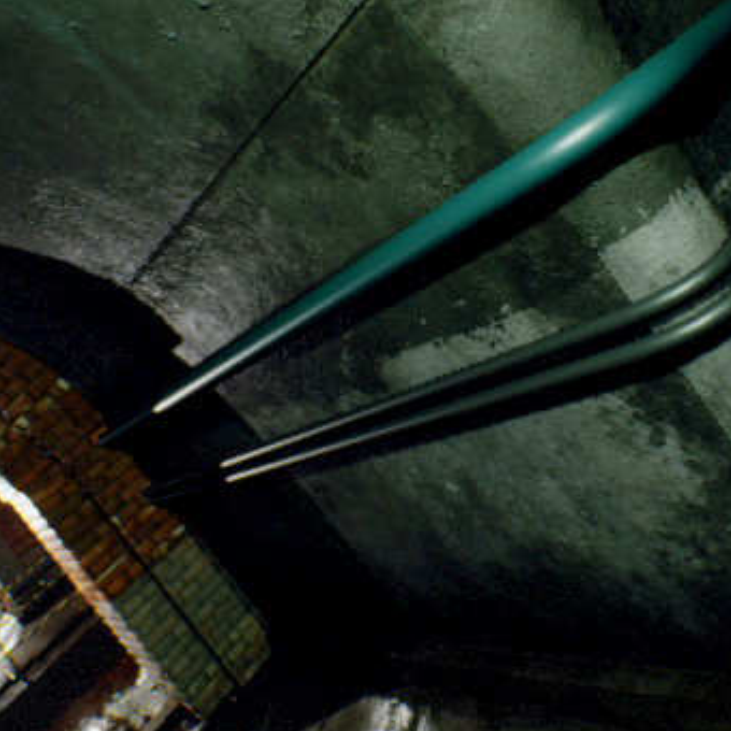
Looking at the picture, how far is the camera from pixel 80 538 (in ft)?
17.8

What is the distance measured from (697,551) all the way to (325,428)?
159 centimetres

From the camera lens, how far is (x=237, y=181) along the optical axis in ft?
8.33

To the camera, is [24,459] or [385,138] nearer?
[385,138]

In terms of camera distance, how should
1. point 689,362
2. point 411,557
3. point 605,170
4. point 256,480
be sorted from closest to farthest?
1. point 605,170
2. point 689,362
3. point 411,557
4. point 256,480

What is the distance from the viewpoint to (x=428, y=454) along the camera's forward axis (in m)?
2.99

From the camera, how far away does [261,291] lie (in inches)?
118

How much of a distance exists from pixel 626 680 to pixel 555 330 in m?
1.62

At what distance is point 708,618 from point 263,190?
2.17 m

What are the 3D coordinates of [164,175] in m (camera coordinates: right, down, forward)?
(-0.79, -0.76, 2.73)

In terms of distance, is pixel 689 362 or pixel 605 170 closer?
pixel 605 170

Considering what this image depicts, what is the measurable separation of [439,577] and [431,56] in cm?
263

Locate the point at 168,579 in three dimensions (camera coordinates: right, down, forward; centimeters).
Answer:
(-138, 147, 553)

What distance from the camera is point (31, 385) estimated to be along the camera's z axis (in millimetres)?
5275

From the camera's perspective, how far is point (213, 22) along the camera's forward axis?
196cm

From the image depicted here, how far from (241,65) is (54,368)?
3.84 metres

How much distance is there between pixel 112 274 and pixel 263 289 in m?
1.10

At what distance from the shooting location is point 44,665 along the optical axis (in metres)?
12.4

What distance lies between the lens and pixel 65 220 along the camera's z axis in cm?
336

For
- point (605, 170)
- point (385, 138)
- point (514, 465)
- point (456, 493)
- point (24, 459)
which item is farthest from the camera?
point (24, 459)

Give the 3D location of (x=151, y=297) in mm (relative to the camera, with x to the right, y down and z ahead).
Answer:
(-1074, -373, 3648)

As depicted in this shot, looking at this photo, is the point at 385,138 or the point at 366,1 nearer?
the point at 366,1

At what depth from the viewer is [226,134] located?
2.36 meters
